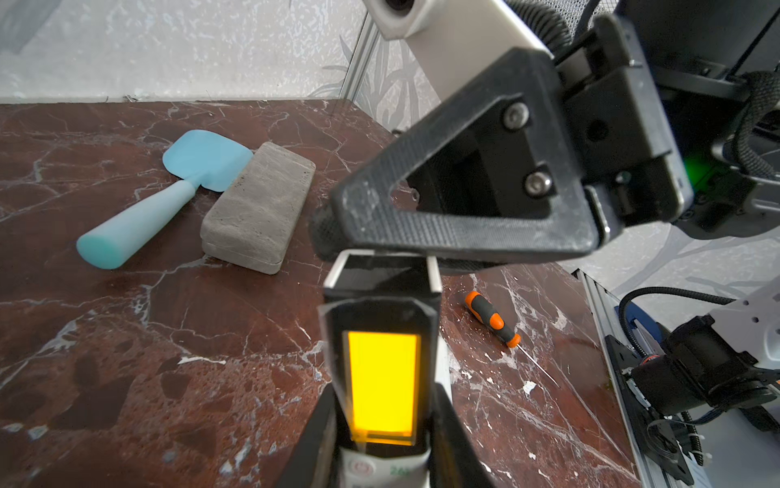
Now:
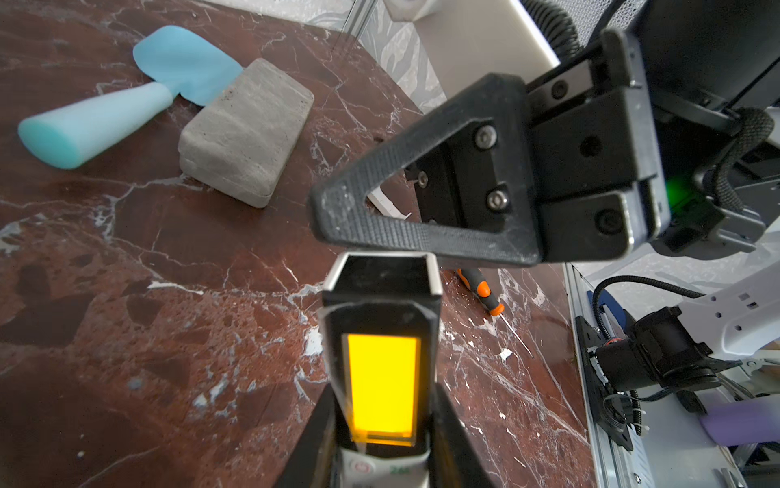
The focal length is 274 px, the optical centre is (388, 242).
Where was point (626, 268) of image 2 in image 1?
[652, 277]
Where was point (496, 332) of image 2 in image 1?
[516, 364]
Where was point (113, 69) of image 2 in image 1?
[148, 175]
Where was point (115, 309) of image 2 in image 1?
[151, 387]
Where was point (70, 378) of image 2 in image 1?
[115, 456]
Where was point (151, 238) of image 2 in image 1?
[180, 318]
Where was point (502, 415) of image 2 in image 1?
[532, 455]
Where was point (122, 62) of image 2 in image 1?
[154, 167]
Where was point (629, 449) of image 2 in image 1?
[689, 483]
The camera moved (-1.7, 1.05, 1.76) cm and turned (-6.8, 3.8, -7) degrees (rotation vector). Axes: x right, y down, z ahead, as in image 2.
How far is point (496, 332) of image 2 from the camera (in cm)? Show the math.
Match in image 1: (516, 364)
Lens distortion: small, but non-square pixels can throw off triangulation
Estimated depth ≈ 34.4 cm
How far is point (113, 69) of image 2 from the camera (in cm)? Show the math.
Match in image 1: (148, 175)
Lens distortion: small, but non-square pixels can throw off triangulation
Estimated depth ≈ 21.8 cm
